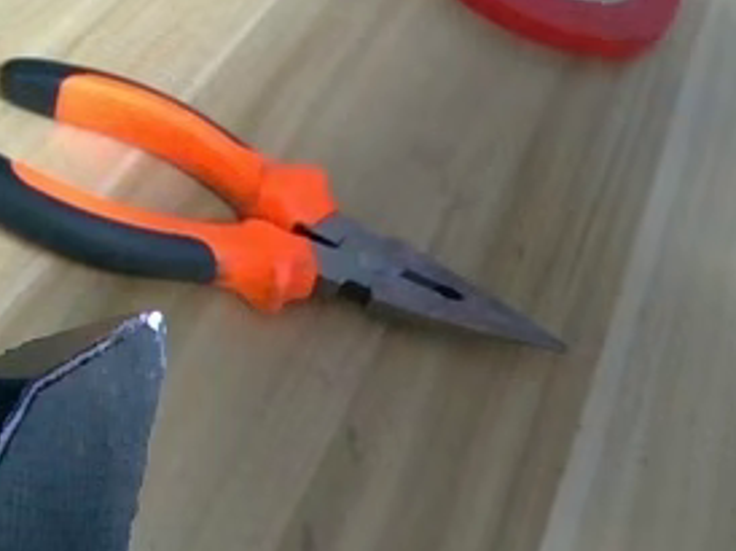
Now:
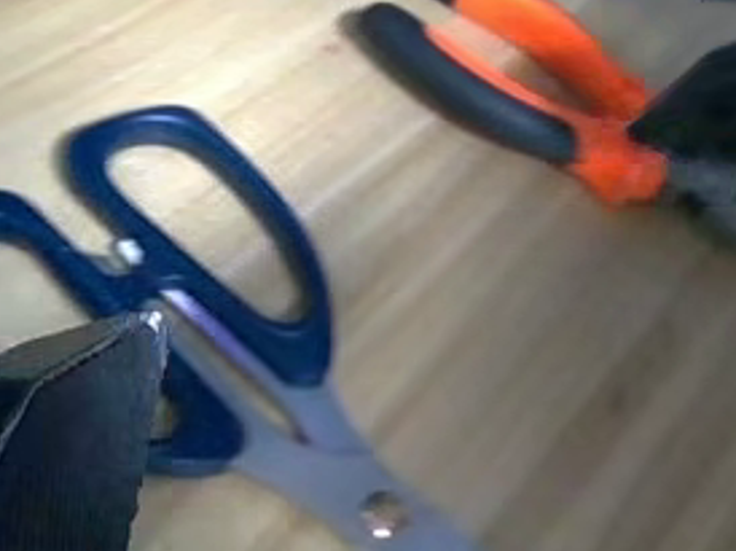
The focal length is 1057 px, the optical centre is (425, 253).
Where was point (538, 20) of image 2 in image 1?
[151, 118]
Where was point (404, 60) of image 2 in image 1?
out of view
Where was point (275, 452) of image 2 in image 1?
out of view
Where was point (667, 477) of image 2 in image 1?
out of view
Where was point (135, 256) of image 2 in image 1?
out of view
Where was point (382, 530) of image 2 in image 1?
out of view
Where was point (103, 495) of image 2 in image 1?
on the gripper
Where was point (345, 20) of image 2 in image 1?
out of view
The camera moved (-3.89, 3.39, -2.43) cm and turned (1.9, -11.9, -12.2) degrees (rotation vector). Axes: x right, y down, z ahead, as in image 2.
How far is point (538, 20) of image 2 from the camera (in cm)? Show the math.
Match in image 1: (151, 118)
Lens distortion: small
With the camera's turn undone = (151, 118) rotated by (-1.9, 11.9, 12.2) degrees = (405, 127)
Shift in x = 405 - 538 = -133 px
Pixels from centre = 405 - 425 = -20 px
Depth = (focal length * move right - pixels from centre * move ahead) / shift = (1057 * (-3.89) - (-20) * (-2.43)) / (-133) = (-4111.73 - 48.6) / (-133) = -4160.33 / (-133) = 31.3 cm
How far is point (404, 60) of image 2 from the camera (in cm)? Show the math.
Match in image 1: out of view, so can't triangulate
Depth by eye ~ 28.7 cm
